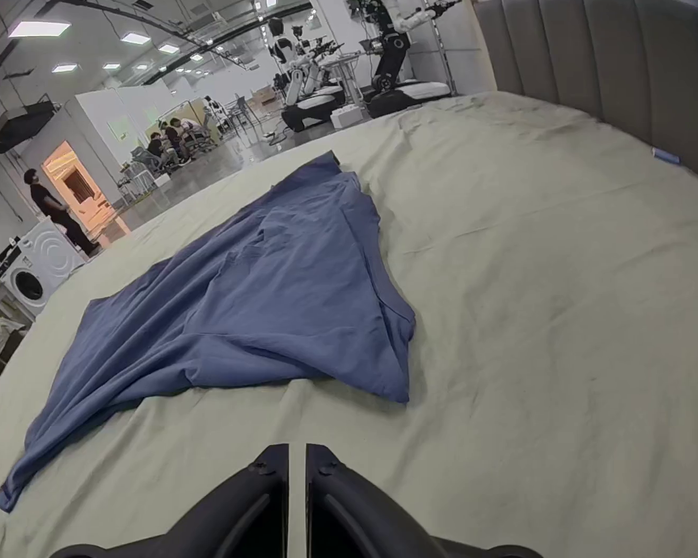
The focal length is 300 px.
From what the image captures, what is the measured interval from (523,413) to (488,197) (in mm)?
289

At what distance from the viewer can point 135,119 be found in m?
5.671

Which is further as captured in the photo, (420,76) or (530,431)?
(420,76)

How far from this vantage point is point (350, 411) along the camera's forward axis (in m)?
0.199

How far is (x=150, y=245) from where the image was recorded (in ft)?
2.229

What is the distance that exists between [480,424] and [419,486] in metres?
0.056

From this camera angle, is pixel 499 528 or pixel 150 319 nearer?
pixel 499 528

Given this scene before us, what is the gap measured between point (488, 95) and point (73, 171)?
8413 millimetres

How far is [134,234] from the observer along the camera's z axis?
0.888 meters

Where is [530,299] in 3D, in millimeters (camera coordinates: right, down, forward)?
(159, 12, 235)

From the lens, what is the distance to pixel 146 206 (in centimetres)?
419.9

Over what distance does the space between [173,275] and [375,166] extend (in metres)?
0.402

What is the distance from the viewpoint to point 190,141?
18.812 ft

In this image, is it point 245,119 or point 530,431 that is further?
point 245,119

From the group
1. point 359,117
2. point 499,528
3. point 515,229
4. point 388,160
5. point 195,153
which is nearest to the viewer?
point 499,528

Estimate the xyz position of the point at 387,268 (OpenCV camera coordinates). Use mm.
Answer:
(40, -11, 312)

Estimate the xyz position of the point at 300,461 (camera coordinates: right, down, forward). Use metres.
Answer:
(-0.029, 0.119, 0.171)

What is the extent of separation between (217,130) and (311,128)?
3.856 metres

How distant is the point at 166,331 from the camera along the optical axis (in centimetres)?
33.2

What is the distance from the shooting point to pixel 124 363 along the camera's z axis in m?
0.296

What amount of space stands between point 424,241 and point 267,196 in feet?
1.070

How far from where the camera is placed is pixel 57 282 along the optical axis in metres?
1.847

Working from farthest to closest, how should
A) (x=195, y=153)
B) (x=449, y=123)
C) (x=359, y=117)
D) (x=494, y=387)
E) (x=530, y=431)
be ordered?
(x=195, y=153)
(x=359, y=117)
(x=449, y=123)
(x=494, y=387)
(x=530, y=431)
